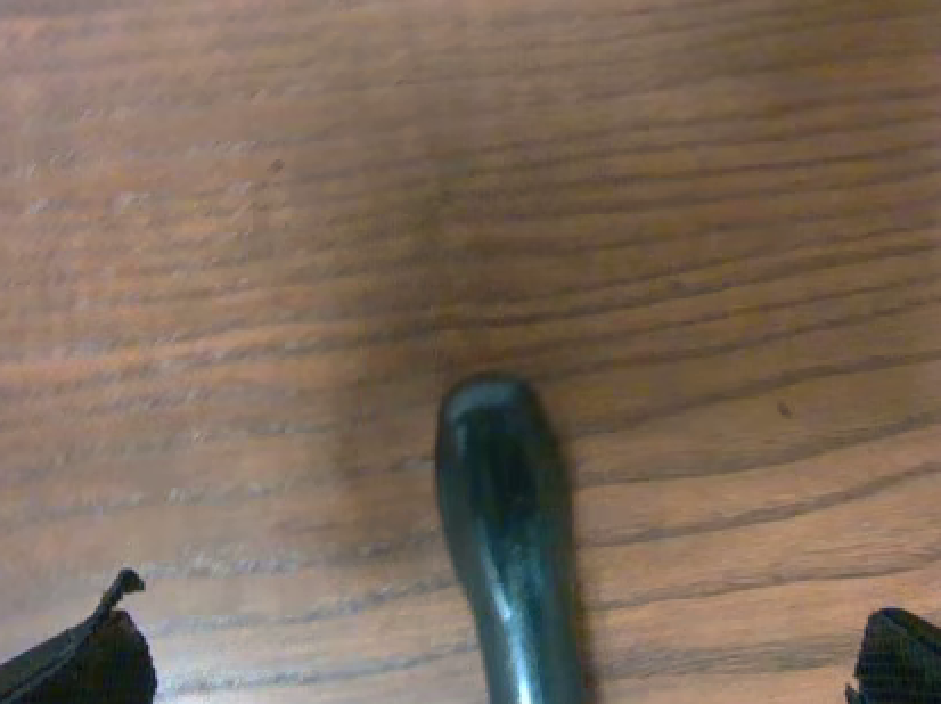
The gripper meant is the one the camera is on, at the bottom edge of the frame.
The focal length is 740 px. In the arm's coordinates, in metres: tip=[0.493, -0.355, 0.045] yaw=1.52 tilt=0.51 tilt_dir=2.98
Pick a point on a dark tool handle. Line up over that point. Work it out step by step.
Dark tool handle: pixel (500, 465)
Spot straight below the gripper: (484, 617)
Offset right in the image ≈ 0.003 m
Offset up in the image ≈ 0.026 m
Image right, in the arm's axes = (cos(yaw), sin(yaw)) = (cos(1.52), sin(1.52)) = (0.051, 0.999)
Image up, in the arm's axes = (-sin(yaw), cos(yaw)) = (-0.999, 0.051)
Move = offset right · image right + offset up · image up = 0.003 · (0.051, 0.999) + 0.026 · (-0.999, 0.051) = (-0.026, 0.004) m
Target = tip + move = (0.493, -0.355) + (-0.026, 0.004) = (0.467, -0.351) m
Length of the move = √((-0.026)² + 0.004²) = 0.026 m
Already lined up (within 0.02 m)? 0.026 ≥ 0.02, so no
